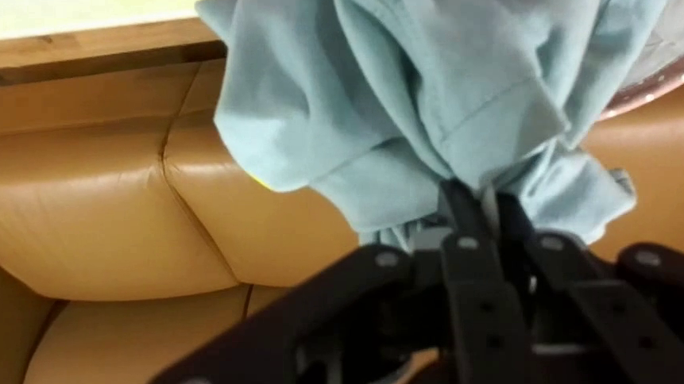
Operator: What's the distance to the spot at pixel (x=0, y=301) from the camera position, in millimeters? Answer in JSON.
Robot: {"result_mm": 1470}
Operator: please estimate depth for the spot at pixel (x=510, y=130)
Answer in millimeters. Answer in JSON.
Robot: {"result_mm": 154}
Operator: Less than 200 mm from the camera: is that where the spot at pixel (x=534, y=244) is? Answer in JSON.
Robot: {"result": true}
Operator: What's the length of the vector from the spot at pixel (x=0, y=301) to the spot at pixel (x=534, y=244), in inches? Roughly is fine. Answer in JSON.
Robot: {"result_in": 64}
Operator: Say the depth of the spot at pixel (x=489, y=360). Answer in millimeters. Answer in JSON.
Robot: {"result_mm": 84}
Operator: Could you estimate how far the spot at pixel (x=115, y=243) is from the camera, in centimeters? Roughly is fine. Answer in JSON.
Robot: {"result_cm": 138}
